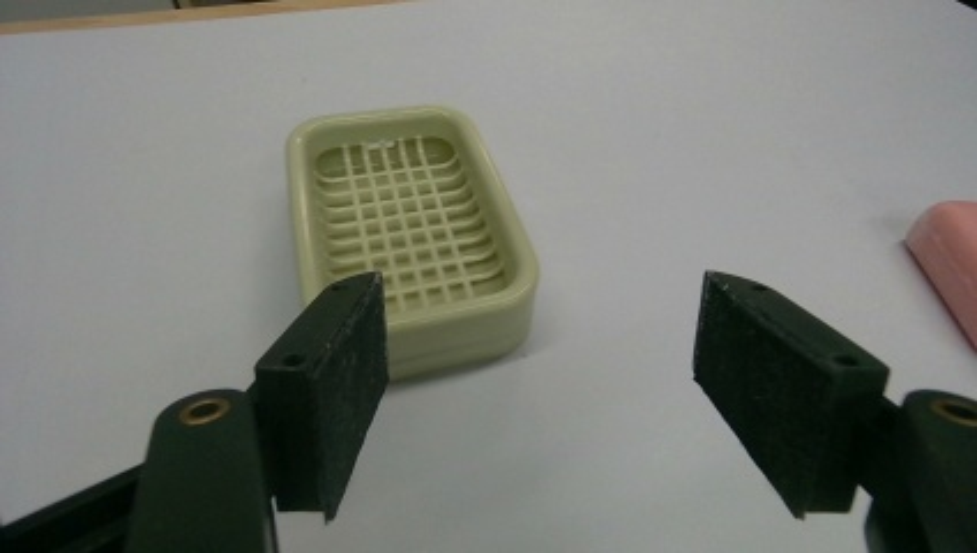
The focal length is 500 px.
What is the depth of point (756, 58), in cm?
36.5
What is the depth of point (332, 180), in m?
0.223
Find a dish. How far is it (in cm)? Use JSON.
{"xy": [411, 236], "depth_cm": 20.6}
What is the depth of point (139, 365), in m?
0.180
